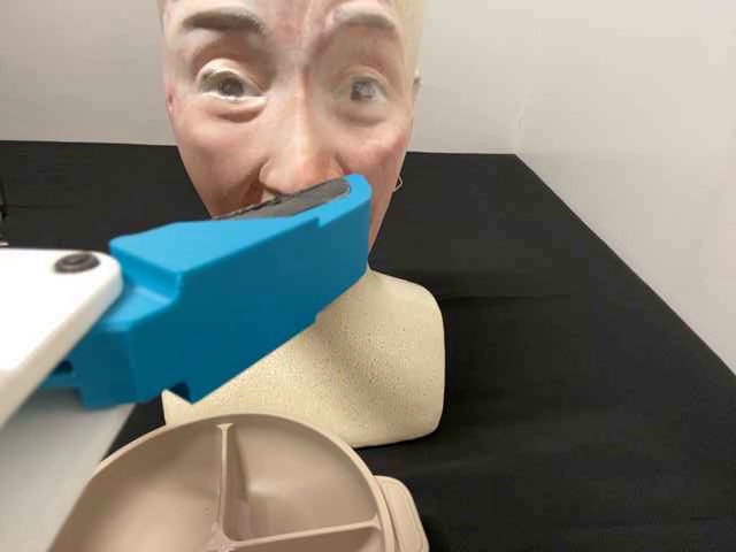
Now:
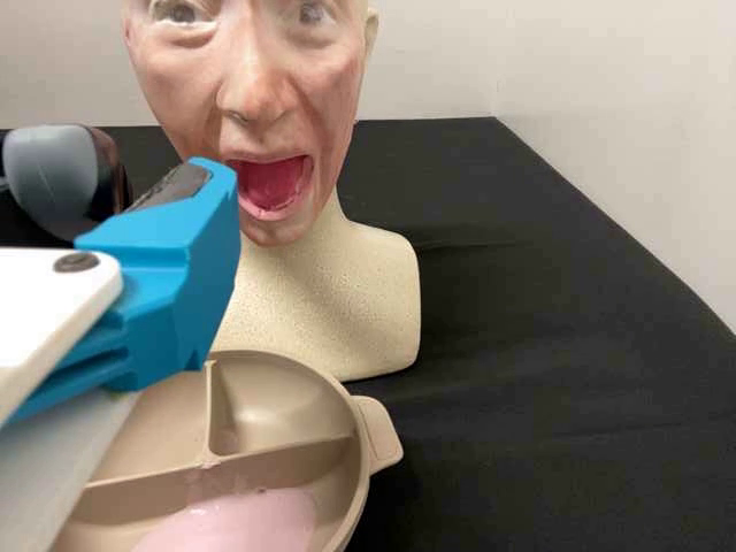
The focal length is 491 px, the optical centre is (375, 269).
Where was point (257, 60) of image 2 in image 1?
[306, 142]
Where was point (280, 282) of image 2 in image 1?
[301, 340]
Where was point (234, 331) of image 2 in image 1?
[251, 390]
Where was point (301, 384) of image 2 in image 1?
[320, 456]
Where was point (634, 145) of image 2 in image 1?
[665, 204]
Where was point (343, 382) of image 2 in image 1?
[361, 450]
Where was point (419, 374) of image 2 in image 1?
[440, 443]
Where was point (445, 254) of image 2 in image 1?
[464, 306]
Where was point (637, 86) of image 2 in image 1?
[671, 145]
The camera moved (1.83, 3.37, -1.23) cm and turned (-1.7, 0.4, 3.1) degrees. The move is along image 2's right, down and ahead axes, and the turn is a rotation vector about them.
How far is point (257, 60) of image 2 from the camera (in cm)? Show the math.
In image 1: (306, 142)
Lens distortion: small
Without the rotation = (306, 142) rotated by (1.7, -0.4, -3.1) degrees = (295, 130)
Parallax in y = 130 - 60 = 70 px
Pixels from centre = 130 - 269 = -139 px
Depth = (focal length · move down - pixels from centre · move ahead) / parallax = (491 · 3.37 - (-139) · (-1.23)) / 70 = (1654.67 - 170.97) / 70 = 1483.7 / 70 = 21.2 cm
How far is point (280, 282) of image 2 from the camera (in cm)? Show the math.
In image 1: (301, 340)
Lens distortion: small
Without the rotation = (301, 340) rotated by (1.7, -0.4, -3.1) degrees = (301, 329)
Parallax in y = 329 - 282 = 47 px
Pixels from centre = 329 - 269 = 60 px
Depth = (focal length · move down - pixels from centre · move ahead) / parallax = (491 · 3.37 - 60 · (-1.23)) / 47 = (1654.67 - (-73.8)) / 47 = 1728.47 / 47 = 36.8 cm
